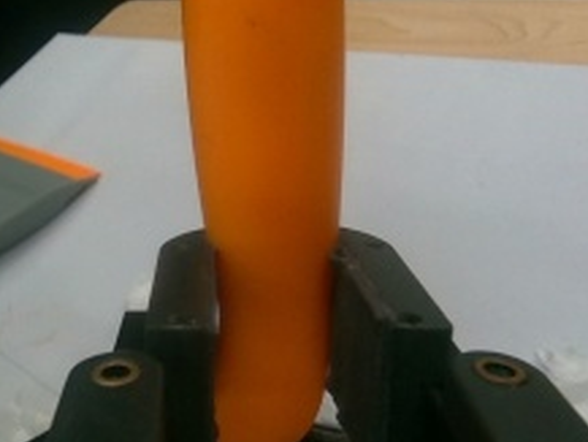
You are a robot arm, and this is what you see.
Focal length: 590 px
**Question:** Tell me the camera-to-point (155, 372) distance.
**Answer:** 69 millimetres

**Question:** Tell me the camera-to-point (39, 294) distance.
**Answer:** 354 millimetres

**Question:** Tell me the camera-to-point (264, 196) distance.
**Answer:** 91 millimetres

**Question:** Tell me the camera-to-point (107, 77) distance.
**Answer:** 515 millimetres

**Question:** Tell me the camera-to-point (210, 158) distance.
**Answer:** 91 millimetres

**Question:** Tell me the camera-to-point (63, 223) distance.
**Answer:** 395 millimetres

